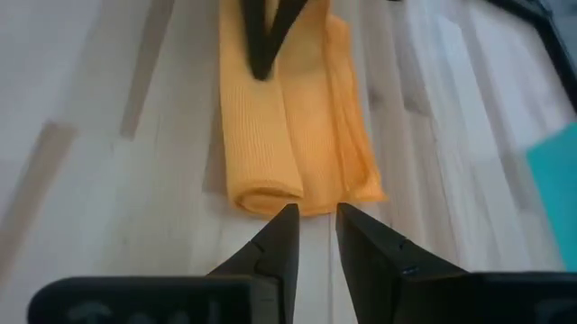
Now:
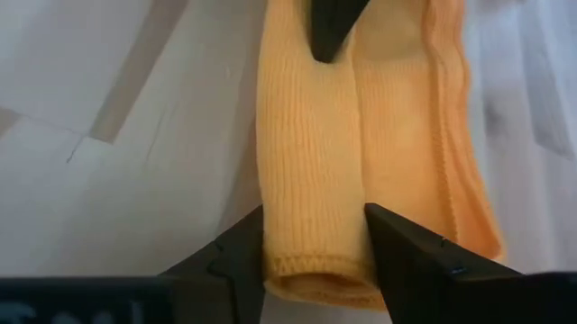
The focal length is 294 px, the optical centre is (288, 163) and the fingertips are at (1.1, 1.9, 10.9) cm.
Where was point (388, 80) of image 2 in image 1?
[300, 83]
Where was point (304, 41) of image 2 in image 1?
[246, 69]
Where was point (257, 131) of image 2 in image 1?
[223, 128]
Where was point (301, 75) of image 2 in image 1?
[247, 90]
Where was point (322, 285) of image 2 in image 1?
[267, 198]
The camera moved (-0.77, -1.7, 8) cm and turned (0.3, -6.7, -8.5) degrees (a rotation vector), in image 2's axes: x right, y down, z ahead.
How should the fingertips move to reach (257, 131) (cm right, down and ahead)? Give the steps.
Same point in image 1: (223, 128)
Lens distortion: small
Corrected for the turn = (223, 128) rotated by (-0.3, 6.7, 8.5) degrees = (264, 124)
Shift in x = 264 - 257 = 7 px, too small to triangulate
Depth by eye ≈ 10.5 cm
Right of the camera = (x - centre x) * depth / focal length = (257 - 288) * 10.5 / 294 = -1.1 cm
Down from the camera = (y - centre y) * depth / focal length = (131 - 163) * 10.5 / 294 = -1.1 cm
From the fingertips = (right, down, depth) - fingertips = (-1.1, -1.1, 10.5) - (1.1, 1.9, 10.9) = (-2.2, -3.0, -0.4) cm
Between the fingers? no
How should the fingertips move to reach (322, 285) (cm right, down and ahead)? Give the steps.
Same point in image 1: (267, 198)
Lens distortion: small
Corrected for the turn = (267, 198) rotated by (-0.3, 6.7, 8.5) degrees = (296, 199)
Shift in y = 199 - 285 = -86 px
Pixels from centre = 199 - 163 = 36 px
Depth = (focal length * move down - pixels from centre * move ahead) / shift = (294 * (-1.7) - 36 * 8) / (-86) = (-499.8 - 288) / (-86) = -787.8 / (-86) = 9.2 cm
Right of the camera = (x - centre x) * depth / focal length = (322 - 288) * 9.2 / 294 = 1.1 cm
Down from the camera = (y - centre y) * depth / focal length = (285 - 163) * 9.2 / 294 = 3.8 cm
From the fingertips = (right, down, depth) - fingertips = (1.1, 3.8, 9.2) - (1.1, 1.9, 10.9) = (0.0, 1.9, -1.7) cm
Between the fingers? maybe
